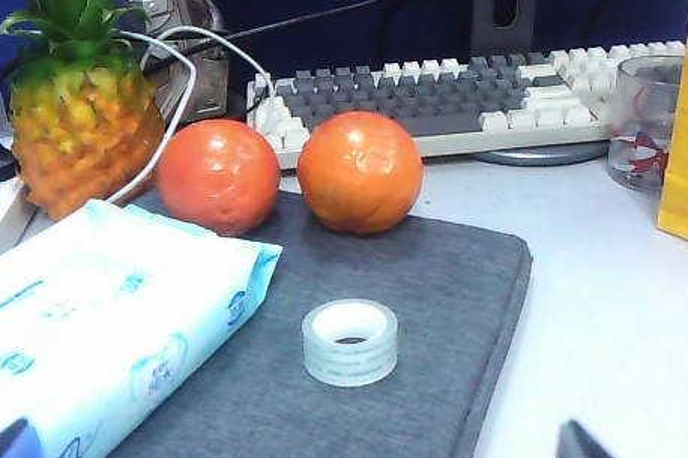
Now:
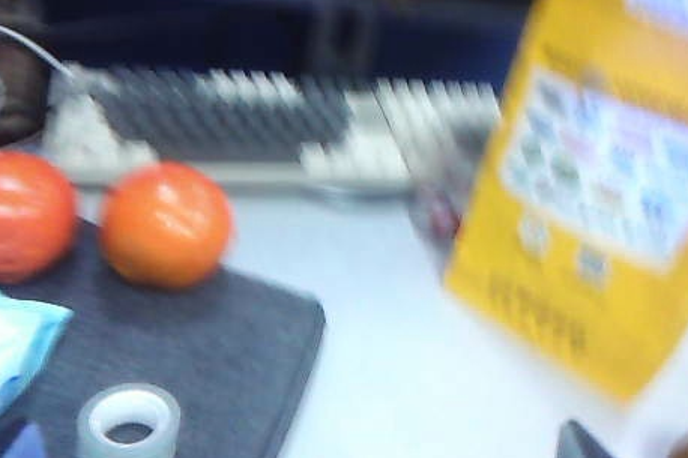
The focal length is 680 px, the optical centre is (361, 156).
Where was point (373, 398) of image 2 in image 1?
[597, 326]
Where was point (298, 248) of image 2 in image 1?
[492, 206]
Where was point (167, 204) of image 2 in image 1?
[360, 144]
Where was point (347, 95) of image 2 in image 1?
[523, 69]
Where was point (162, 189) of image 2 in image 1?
[354, 132]
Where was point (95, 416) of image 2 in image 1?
[317, 324]
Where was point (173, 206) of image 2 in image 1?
[366, 145]
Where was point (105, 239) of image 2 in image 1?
[306, 183]
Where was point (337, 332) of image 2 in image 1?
[546, 272]
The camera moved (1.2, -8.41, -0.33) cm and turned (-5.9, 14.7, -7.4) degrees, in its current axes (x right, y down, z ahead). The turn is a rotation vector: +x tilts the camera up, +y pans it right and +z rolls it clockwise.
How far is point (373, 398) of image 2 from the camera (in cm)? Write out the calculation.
Same point in image 1: (597, 326)
Lens distortion: small
Without the rotation = (597, 326) rotated by (5.9, -14.7, 7.4) degrees = (394, 263)
Disparity in y = 263 - 398 = -135 px
Pixels from centre = 263 - 156 = 107 px
Depth = (focal length * move down - pixels from centre * move ahead) / disparity = (680 * (-8.41) - 107 * (-0.33)) / (-135) = (-5718.8 - (-35.31)) / (-135) = -5683.49 / (-135) = 42.1 cm
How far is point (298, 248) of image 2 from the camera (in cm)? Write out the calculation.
Same point in image 1: (492, 206)
Lens distortion: small
Without the rotation = (492, 206) rotated by (5.9, -14.7, 7.4) degrees = (313, 140)
Disparity in y = 140 - 248 = -108 px
Pixels from centre = 140 - 156 = -16 px
Depth = (focal length * move down - pixels from centre * move ahead) / disparity = (680 * (-8.41) - (-16) * (-0.33)) / (-108) = (-5718.8 - 5.28) / (-108) = -5724.08 / (-108) = 53.0 cm
